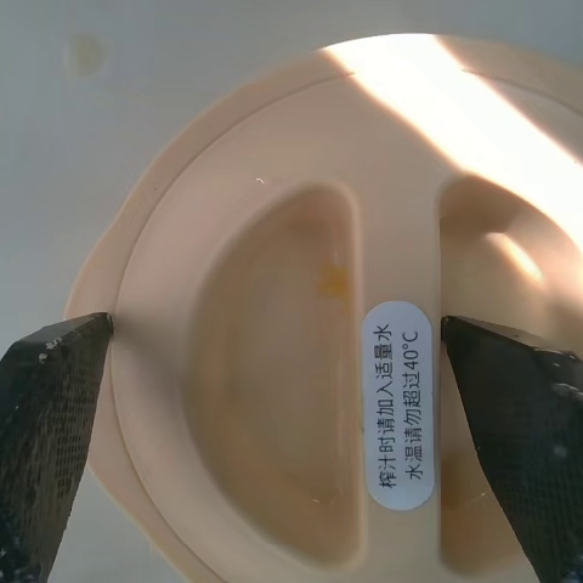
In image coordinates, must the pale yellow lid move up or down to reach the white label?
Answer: down
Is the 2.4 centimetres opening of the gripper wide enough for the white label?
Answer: yes
